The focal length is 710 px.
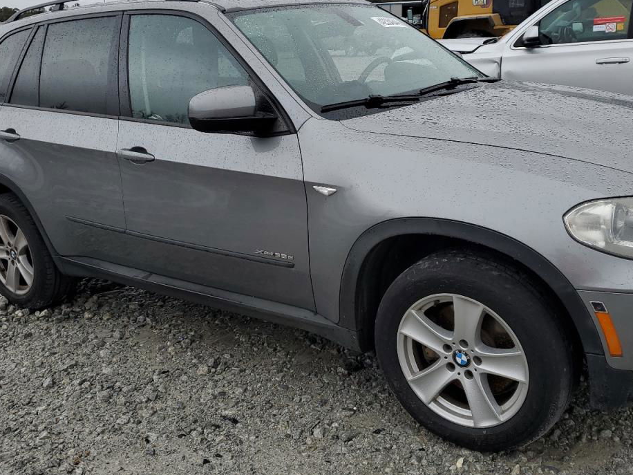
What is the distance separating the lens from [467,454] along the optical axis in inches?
107

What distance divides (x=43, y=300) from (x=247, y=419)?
72.1 inches

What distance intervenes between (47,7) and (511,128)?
2904mm

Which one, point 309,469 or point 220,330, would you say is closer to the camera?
point 309,469

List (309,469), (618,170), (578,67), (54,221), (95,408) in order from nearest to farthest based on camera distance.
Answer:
(618,170) → (309,469) → (95,408) → (54,221) → (578,67)

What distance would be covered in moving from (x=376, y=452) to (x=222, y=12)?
202 centimetres

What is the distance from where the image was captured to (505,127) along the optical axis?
2695mm

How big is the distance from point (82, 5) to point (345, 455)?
279 centimetres

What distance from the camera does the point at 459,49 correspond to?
7.70 meters

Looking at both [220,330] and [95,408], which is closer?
[95,408]

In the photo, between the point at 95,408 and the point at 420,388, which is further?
the point at 95,408

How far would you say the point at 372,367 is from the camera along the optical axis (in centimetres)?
344

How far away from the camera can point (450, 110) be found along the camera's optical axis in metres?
2.95

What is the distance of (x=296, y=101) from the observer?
2.91 metres

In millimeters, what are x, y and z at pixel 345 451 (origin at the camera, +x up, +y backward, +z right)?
(-836, -2831, 114)

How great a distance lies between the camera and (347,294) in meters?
2.80

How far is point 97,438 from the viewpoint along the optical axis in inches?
120

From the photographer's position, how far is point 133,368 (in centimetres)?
362

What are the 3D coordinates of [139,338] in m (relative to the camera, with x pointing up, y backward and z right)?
(-0.55, -3.96, -0.96)

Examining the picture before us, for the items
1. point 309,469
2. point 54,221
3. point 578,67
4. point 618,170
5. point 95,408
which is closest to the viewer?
point 618,170

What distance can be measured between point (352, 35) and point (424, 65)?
40cm

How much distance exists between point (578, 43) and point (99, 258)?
484 centimetres

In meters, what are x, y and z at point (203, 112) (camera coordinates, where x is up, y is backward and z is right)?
(0.49, -2.80, -0.44)
